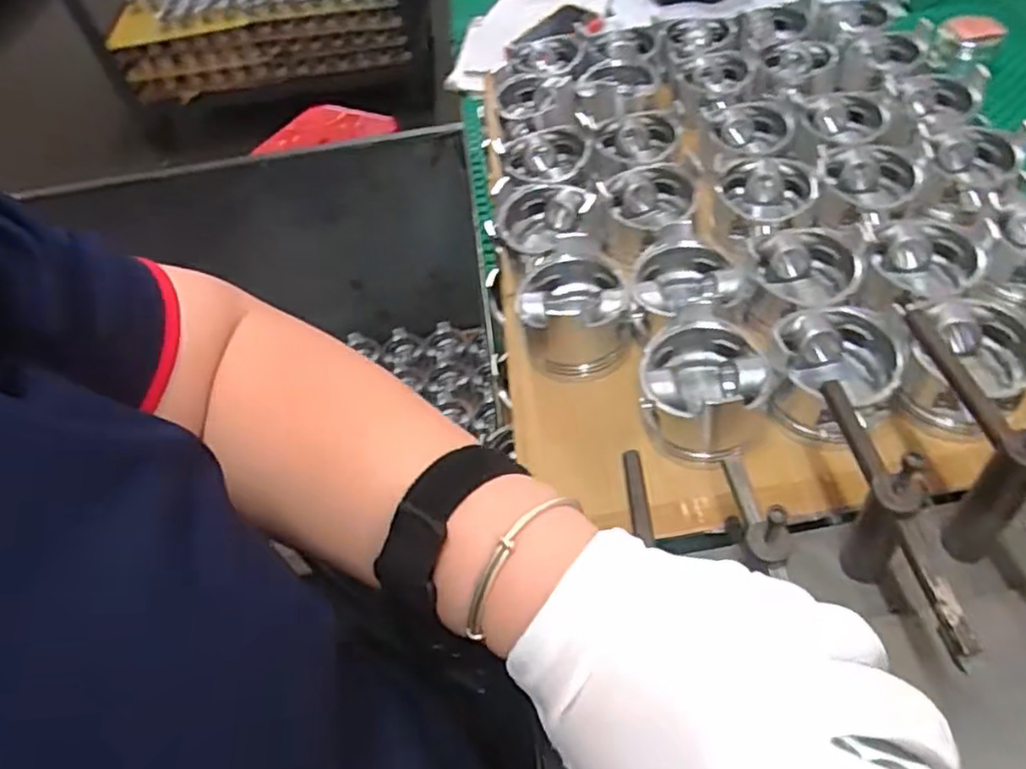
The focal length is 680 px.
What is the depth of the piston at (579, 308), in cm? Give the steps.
Edges: (572, 255), (572, 379)
Real size ≈ 10.0 cm
Apparent size = 379 - 255 = 124 px
Distance = focal length · real size / apparent size = 680 · 10.0 / 124 = 54.8 cm
